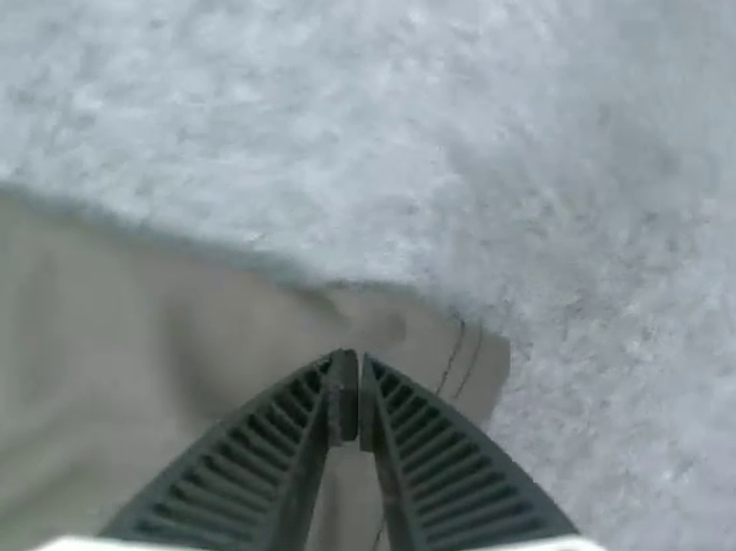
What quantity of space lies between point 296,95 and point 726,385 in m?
0.187

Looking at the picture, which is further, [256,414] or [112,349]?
[112,349]

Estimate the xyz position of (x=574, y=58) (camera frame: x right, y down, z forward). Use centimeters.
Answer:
(7.0, -7.3, 19.7)

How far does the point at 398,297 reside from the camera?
0.196 metres

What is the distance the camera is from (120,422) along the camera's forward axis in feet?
0.591

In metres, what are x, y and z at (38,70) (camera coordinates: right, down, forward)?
(-0.098, -0.061, 0.182)

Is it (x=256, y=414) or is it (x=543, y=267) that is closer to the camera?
(x=256, y=414)

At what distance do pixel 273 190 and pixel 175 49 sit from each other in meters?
0.051

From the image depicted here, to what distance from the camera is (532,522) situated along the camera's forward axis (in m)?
0.084

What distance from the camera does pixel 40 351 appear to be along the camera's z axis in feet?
0.582

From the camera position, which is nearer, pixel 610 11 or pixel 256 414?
pixel 256 414

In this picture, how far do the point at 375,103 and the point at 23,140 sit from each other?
10.7 cm

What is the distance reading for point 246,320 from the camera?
183 millimetres

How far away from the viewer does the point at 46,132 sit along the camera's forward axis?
0.184 m

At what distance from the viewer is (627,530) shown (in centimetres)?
21.9

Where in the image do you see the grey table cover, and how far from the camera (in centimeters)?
[557, 154], 20.0 centimeters

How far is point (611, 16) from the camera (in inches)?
7.74

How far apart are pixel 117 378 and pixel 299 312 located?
5.6cm

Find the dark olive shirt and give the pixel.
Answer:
(124, 353)
